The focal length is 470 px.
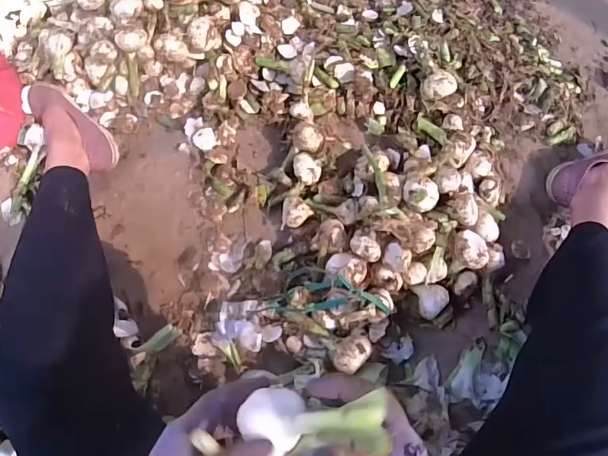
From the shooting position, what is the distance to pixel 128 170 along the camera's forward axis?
79.5 cm

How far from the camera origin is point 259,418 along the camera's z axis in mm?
313

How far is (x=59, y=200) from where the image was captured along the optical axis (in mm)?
612

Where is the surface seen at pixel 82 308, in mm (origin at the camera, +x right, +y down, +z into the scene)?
(-257, 90, 500)

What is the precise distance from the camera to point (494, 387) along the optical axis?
0.68m

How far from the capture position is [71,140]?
2.294 feet

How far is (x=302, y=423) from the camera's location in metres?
0.30

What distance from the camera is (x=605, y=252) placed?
0.64 m

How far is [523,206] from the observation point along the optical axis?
798 millimetres

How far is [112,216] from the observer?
76.5 cm
